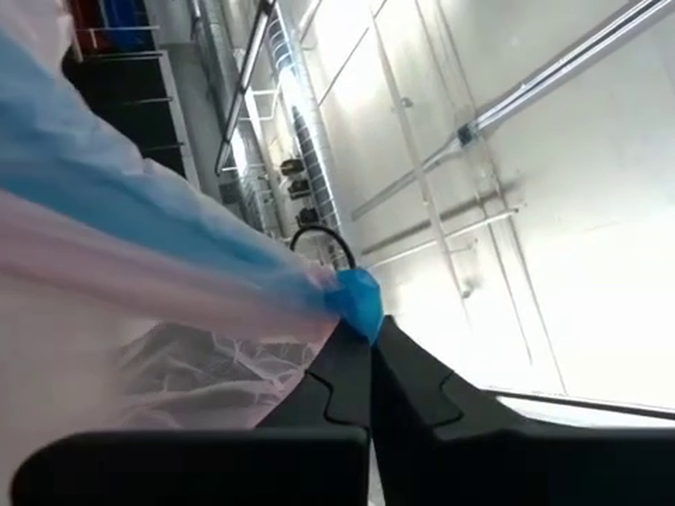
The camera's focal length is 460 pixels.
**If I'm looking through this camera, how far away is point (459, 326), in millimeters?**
I'd estimate 3312 mm.

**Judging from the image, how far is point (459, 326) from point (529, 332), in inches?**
Around 23.7 in, point to point.

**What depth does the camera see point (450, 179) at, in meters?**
3.138 m or so.

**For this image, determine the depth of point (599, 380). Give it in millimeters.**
2433 mm, roughly.

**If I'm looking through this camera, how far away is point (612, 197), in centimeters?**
Its depth is about 218.8 cm.

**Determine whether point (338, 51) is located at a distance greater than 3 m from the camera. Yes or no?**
yes

